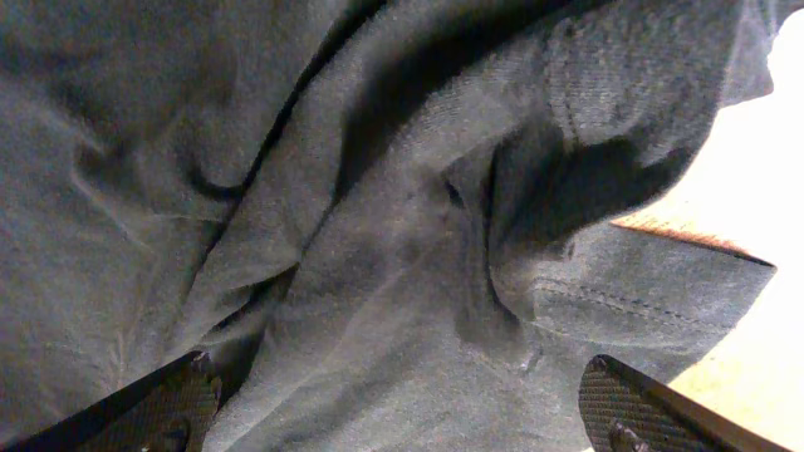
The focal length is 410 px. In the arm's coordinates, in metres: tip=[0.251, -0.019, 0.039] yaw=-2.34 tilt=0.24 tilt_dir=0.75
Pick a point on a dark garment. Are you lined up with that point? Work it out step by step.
Dark garment: at (317, 177)
Where the gripper would land: (428, 284)
Gap right in the picture ≈ -0.028 m
Gap up in the picture ≈ 0.038 m
Picture right, in the arm's axes = (cos(yaw), sin(yaw)) = (cos(-2.34), sin(-2.34)) = (-0.696, -0.718)
Picture up, in the arm's axes = (-sin(yaw), cos(yaw)) = (0.718, -0.696)
Move = gap right × picture right + gap up × picture up = -0.028 × (-0.696, -0.718) + 0.038 × (0.718, -0.696) = (0.047, -0.006) m
New position = tip + move = (0.251, -0.019) + (0.047, -0.006) = (0.298, -0.025) m
Distance to move = √(0.047² + (-0.006)²) = 0.047 m
Lined up (within 0.02 m)? 0.047 ≥ 0.02, so no
